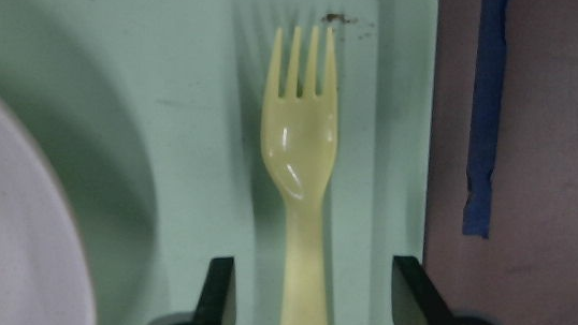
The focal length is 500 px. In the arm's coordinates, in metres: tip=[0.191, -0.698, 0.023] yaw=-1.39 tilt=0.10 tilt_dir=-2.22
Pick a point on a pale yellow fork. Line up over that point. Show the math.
Pale yellow fork: pixel (299, 123)
Spot straight below the gripper: (304, 252)
Error right in the image: about -0.002 m
Error up in the image: about 0.049 m
Image right, in the arm's axes = (cos(yaw), sin(yaw)) = (cos(-1.39), sin(-1.39)) = (0.180, -0.984)
Image up, in the arm's axes = (-sin(yaw), cos(yaw)) = (0.984, 0.180)
Move = error right * image right + error up * image up = -0.002 * (0.180, -0.984) + 0.049 * (0.984, 0.180) = (0.048, 0.011) m
Goal = tip + move = (0.191, -0.698) + (0.048, 0.011) = (0.239, -0.687) m
Length of the move = sqrt(0.048^2 + 0.011^2) = 0.049 m
Lined up already (within 0.02 m)? 0.049 >= 0.02, so no
